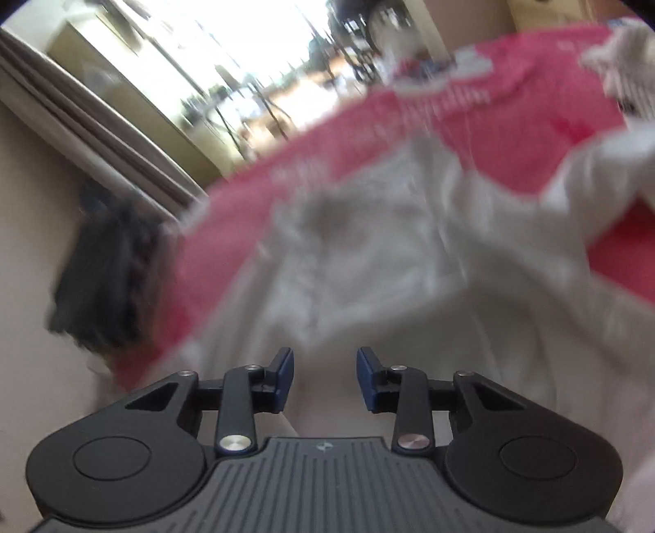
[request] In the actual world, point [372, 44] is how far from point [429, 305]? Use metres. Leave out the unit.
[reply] 1.846
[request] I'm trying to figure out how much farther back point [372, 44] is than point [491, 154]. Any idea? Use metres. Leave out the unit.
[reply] 1.104
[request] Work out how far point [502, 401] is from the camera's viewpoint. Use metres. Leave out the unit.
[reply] 0.071
